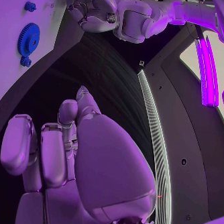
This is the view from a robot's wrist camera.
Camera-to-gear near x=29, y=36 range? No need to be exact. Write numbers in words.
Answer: Eleven centimetres.
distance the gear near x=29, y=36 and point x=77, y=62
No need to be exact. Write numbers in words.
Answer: Ninety-five centimetres.
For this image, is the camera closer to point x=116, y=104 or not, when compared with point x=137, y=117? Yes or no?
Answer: Yes.
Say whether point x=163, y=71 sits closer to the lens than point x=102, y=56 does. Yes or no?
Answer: No.
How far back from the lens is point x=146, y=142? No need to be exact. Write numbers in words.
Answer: One hundred thirty-seven centimetres.
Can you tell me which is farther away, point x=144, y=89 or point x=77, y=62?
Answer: Point x=144, y=89.
